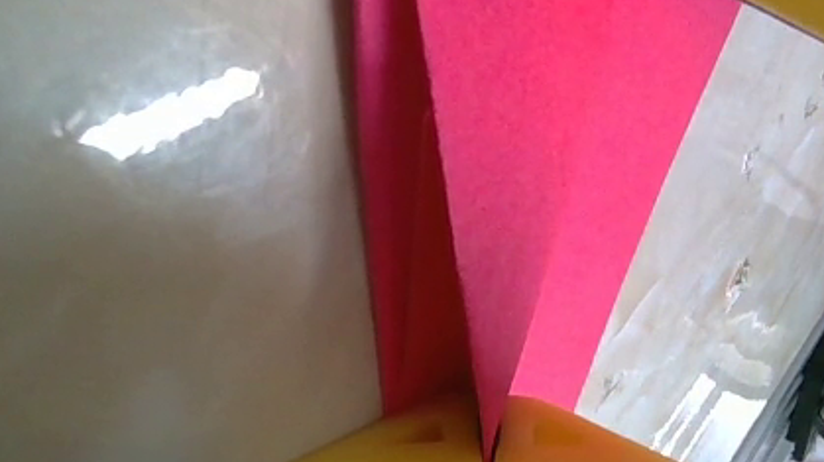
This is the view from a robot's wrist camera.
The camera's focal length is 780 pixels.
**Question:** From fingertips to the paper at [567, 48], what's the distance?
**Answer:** 0.048 m

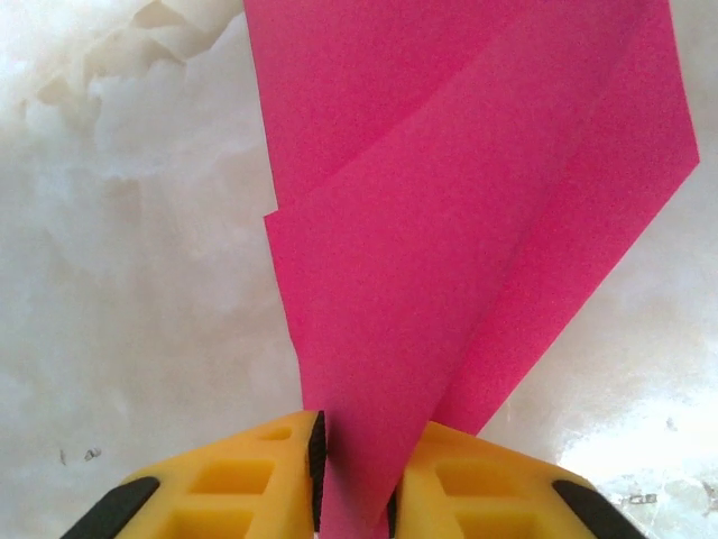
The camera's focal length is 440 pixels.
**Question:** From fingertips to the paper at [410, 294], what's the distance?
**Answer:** 0.036 m

